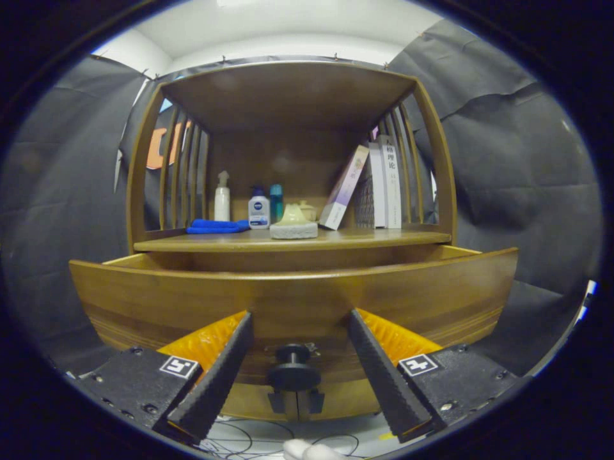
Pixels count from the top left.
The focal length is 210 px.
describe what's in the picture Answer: A fisheye view of a two-fingered gripper in front of a wooden cabinet with an open drawer, with bottles, a folded blue cloth and some books on the shelf above.
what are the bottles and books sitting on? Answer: a brown wooden shelf
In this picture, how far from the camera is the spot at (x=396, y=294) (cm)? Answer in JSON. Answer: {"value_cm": 14.9}
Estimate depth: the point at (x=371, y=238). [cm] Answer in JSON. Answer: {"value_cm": 28.5}
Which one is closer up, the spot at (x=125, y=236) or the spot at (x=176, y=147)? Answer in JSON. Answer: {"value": "spot at (x=176, y=147)"}
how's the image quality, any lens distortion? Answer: fairly clear, strong fisheye distortion with dark corners
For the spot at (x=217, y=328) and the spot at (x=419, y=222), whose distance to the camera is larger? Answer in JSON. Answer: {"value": "spot at (x=419, y=222)"}
